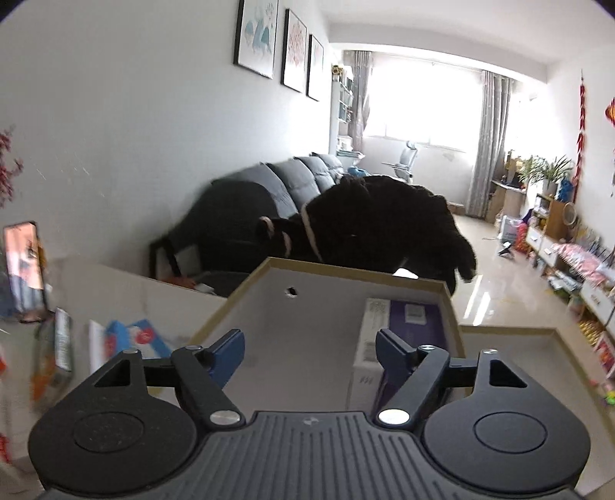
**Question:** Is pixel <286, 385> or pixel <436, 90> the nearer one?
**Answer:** Pixel <286, 385>.

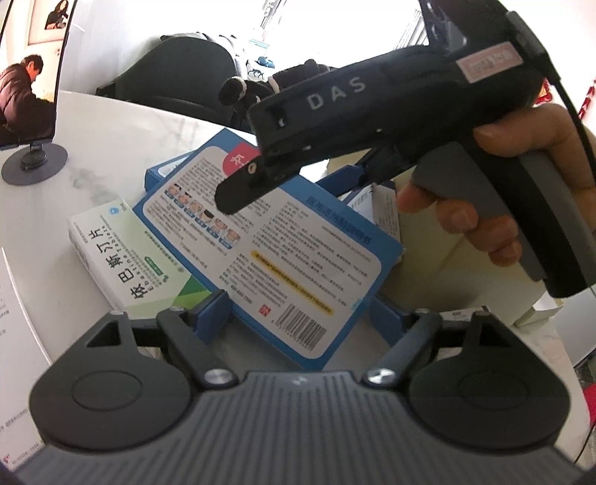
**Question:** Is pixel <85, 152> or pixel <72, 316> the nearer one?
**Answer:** Pixel <72, 316>.

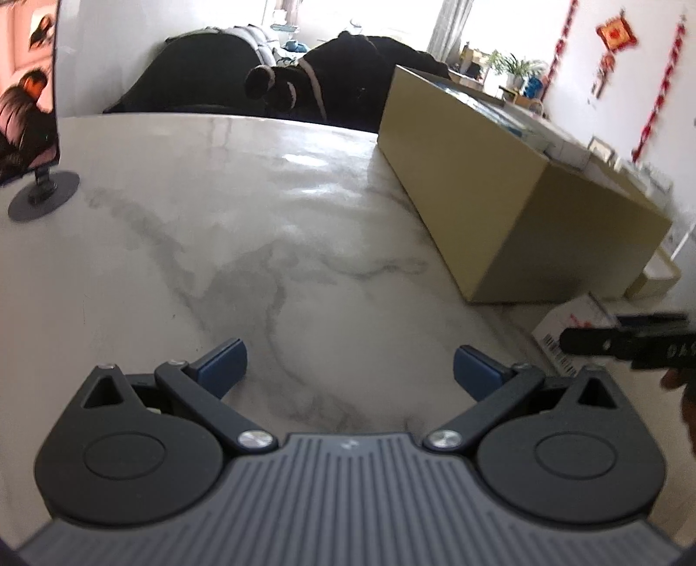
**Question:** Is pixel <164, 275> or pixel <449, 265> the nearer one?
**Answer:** Pixel <164, 275>.

